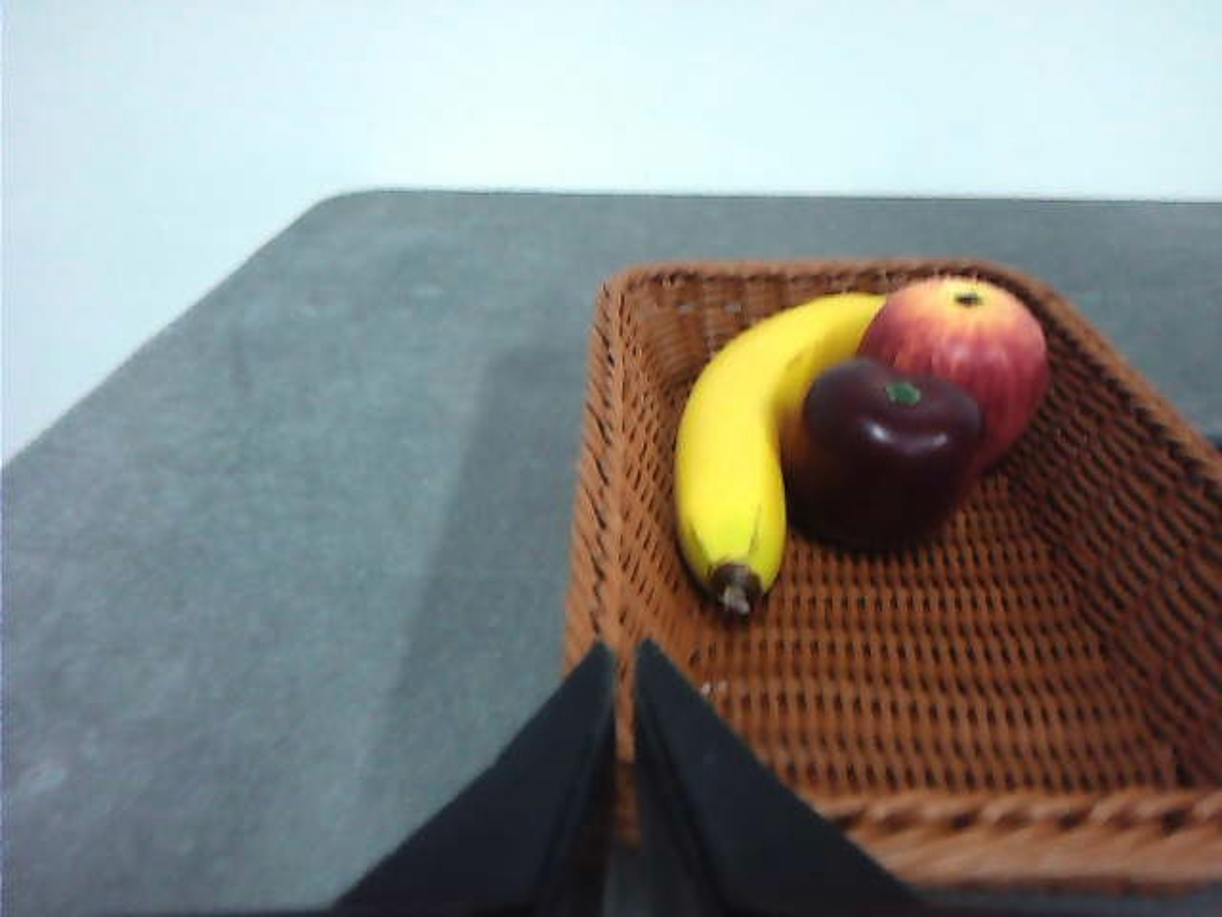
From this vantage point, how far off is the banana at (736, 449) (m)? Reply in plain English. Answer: In camera coordinates, the banana at (736, 449) has a depth of 0.286 metres.
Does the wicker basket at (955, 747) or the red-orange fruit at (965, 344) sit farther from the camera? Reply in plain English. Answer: In terms of distance to the camera, between the wicker basket at (955, 747) and the red-orange fruit at (965, 344) the larger belongs to the red-orange fruit.
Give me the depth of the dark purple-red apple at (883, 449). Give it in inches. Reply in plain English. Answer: From the viewpoint of this photo, the dark purple-red apple at (883, 449) is 10.5 inches away.
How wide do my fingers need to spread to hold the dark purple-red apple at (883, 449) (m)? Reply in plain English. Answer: The real-world width of the dark purple-red apple at (883, 449) is close to 0.054 metres.
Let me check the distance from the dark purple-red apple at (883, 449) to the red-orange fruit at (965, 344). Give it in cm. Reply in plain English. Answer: The vector from the dark purple-red apple at (883, 449) to the red-orange fruit at (965, 344) has a length of 6.5 centimetres.
